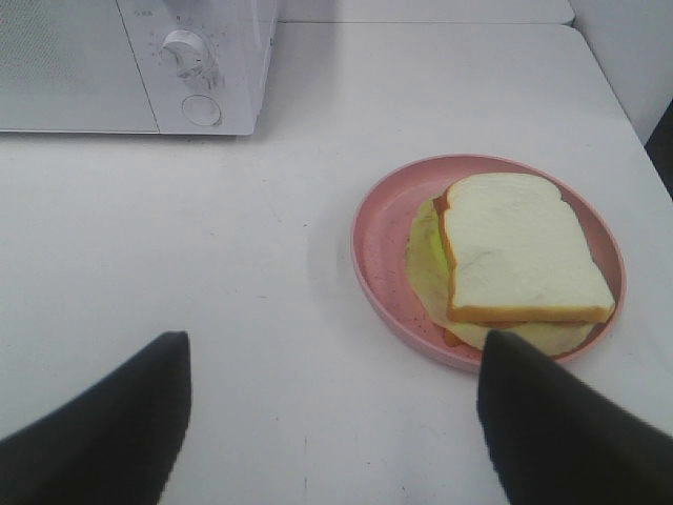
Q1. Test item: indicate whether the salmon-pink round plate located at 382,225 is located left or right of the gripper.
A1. right

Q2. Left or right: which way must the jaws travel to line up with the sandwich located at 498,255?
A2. right

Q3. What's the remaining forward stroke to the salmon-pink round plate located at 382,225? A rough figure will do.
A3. about 33 centimetres

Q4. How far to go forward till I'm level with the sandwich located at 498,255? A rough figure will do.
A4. about 25 centimetres

